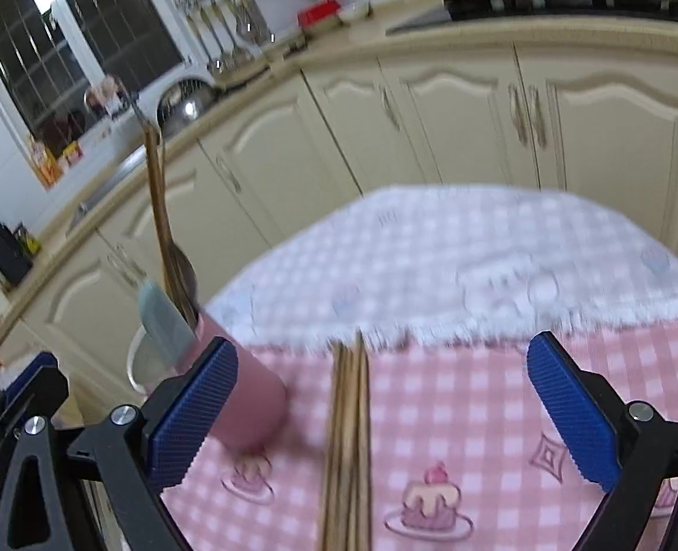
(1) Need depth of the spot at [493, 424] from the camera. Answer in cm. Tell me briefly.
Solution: The spot at [493, 424] lies at roughly 20.6 cm from the camera.
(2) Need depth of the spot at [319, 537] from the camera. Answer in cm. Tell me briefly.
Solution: The spot at [319, 537] lies at roughly 20.1 cm from the camera.
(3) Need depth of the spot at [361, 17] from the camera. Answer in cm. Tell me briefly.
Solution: The spot at [361, 17] lies at roughly 132.1 cm from the camera.
